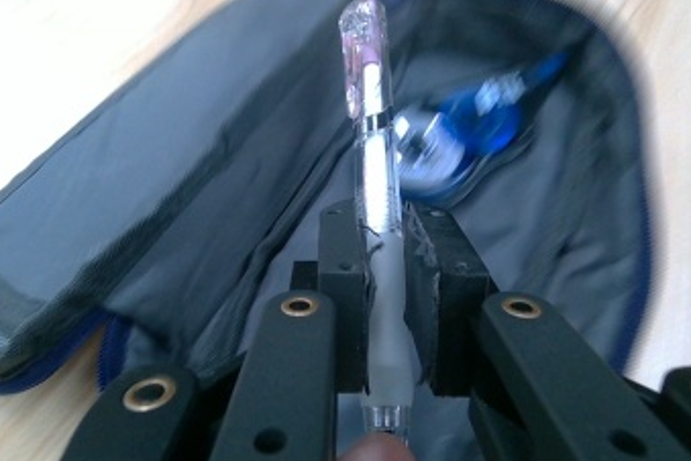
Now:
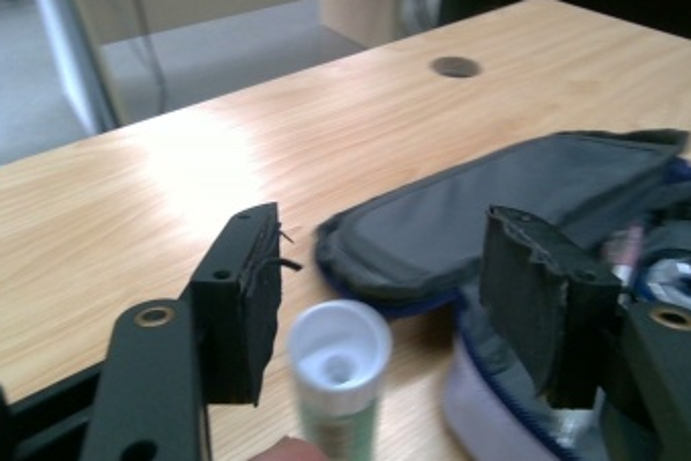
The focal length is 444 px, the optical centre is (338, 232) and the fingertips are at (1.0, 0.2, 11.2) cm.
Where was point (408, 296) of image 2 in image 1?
[24, 358]
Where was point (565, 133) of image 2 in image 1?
out of view
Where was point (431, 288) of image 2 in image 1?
[46, 331]
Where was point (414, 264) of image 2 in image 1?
[33, 293]
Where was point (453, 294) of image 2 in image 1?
[97, 318]
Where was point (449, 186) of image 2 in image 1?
[107, 123]
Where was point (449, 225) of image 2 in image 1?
[90, 196]
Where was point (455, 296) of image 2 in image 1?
[103, 318]
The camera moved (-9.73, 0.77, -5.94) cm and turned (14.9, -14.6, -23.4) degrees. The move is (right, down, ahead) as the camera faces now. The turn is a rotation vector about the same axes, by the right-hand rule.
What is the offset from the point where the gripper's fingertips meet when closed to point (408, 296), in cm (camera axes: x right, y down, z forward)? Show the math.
Match in image 1: (24, 358)
Lens distortion: small
Corrected for the turn = (24, 358) rotated by (-14.9, 14.6, 23.4) degrees = (111, 353)
Disparity in x = 111 - 408 = -297 px
Pixels from centre = 111 - 338 = -227 px
Depth = (focal length * move right - pixels from centre * move ahead) / disparity = (444 * (-9.73) - (-227) * (-5.94)) / (-297) = (-4320.12 - 1348.38) / (-297) = -5668.5 / (-297) = 19.1 cm
Right of the camera = (x - centre x) * depth / focal length = (408 - 338) * 19.1 / 444 = 3.0 cm
Down from the camera = (y - centre y) * depth / focal length = (296 - 232) * 19.1 / 444 = 2.8 cm
Offset = (right, down, depth) - fingertips = (3.0, 2.8, 19.1) - (1.0, 0.2, 11.2) = (2.0, 2.6, 7.9) cm
Would the fingertips close on that exact spot? no
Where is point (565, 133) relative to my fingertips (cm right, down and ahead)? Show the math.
Match in image 1: out of view, so can't triangulate
Depth ~ 30.9 cm
Right of the camera ~ 15.9 cm
Down from the camera ~ -7.0 cm
Offset = (right, down, depth) - fingertips = (15.9, -7.0, 30.9) - (1.0, 0.2, 11.2) = (14.9, -7.2, 19.7) cm
Would the fingertips close on that exact spot? no
